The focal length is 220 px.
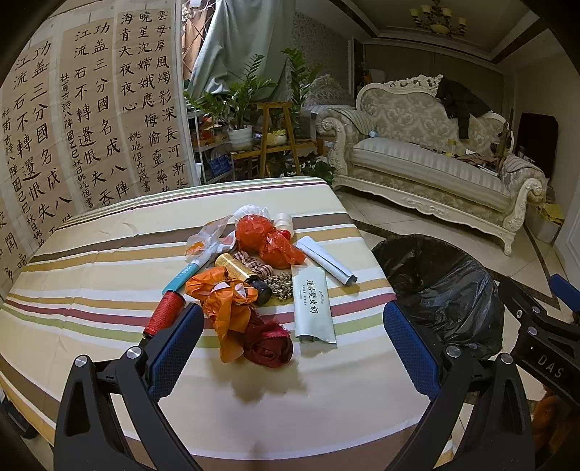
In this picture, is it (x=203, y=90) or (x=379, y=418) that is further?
(x=203, y=90)

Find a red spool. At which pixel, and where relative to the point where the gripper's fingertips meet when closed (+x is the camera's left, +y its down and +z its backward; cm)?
(165, 312), offset (11.5, 2.7, -4.0)

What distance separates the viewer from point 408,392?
0.407 feet

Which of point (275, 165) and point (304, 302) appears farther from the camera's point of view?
point (275, 165)

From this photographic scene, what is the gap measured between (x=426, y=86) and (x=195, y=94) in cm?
200.4

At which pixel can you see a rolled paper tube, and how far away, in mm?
(326, 259), 234 mm

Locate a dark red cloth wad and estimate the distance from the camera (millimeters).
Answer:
[270,344], 143 millimeters

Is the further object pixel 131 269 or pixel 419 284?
pixel 419 284

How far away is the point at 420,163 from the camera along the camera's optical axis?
125.4 cm

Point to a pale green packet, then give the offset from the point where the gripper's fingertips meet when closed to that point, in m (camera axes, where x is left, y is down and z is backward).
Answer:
(314, 308), offset (-0.018, 0.021, -0.055)

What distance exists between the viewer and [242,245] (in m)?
0.242

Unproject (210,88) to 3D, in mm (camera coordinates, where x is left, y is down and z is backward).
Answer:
(497, -932, -1025)

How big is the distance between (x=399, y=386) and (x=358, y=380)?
3.3cm

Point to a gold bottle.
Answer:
(241, 274)

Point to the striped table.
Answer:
(91, 275)

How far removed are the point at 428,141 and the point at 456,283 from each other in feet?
5.971

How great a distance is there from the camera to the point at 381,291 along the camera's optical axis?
0.208 m

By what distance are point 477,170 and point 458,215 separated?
0.371 m

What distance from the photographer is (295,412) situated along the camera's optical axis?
0.123 meters

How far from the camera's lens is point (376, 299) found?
0.200m

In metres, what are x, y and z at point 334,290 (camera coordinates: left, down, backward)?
(-0.040, 0.046, -0.214)

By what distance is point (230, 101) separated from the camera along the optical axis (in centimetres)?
103.4

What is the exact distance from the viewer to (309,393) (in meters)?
0.135
